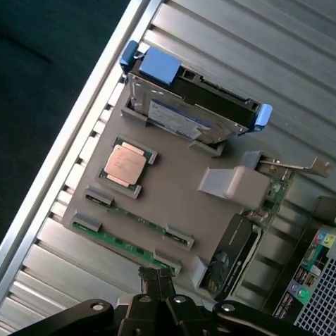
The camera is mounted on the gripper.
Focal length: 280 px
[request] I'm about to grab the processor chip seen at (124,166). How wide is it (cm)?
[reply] 4 cm
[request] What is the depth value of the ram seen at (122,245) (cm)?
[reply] 34 cm
